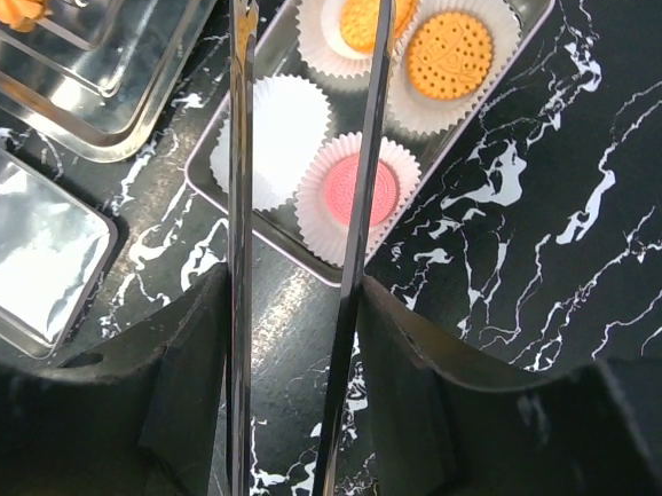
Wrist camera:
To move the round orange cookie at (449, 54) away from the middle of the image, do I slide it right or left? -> right
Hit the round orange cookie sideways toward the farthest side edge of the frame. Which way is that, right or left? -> left
